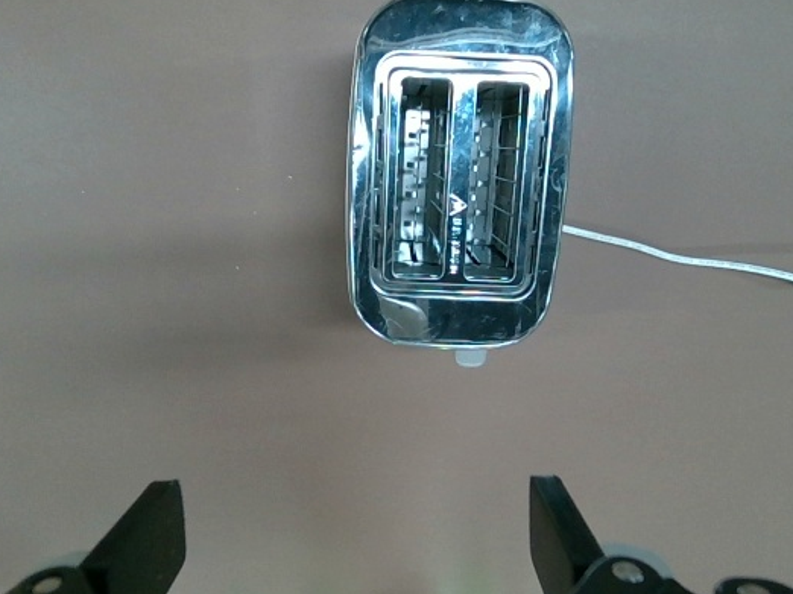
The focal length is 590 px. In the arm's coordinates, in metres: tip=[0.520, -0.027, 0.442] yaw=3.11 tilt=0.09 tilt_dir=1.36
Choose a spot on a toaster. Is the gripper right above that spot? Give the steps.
Toaster: at (462, 166)
Spot straight below the gripper: (382, 283)
Offset right in the picture ≈ 0.057 m
Offset up in the picture ≈ 0.082 m
Picture right, in the arm's axes = (cos(yaw), sin(yaw)) = (cos(3.11), sin(3.11)) = (-1.000, 0.032)
Picture up, in the arm's axes = (-sin(yaw), cos(yaw)) = (-0.032, -1.000)
Move = offset right × picture right + offset up × picture up = 0.057 × (-1.000, 0.032) + 0.082 × (-0.032, -1.000) = (-0.060, -0.080) m
Goal = tip + move = (0.520, -0.027) + (-0.060, -0.080) = (0.460, -0.107) m
Distance to move = √((-0.060)² + (-0.080)²) = 0.100 m
Lined up (within 0.02 m)? 0.100 ≥ 0.02, so no
